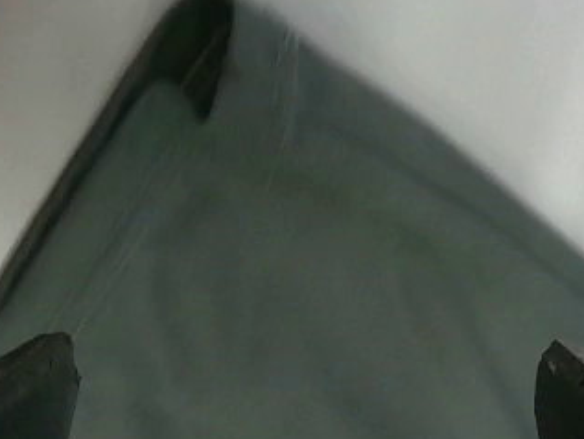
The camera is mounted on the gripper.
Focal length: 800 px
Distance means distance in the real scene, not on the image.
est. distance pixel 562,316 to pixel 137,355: 0.159 m
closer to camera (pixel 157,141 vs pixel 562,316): pixel 157,141
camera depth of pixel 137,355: 0.205 m
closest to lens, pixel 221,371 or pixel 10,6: pixel 10,6
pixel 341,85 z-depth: 0.214 m
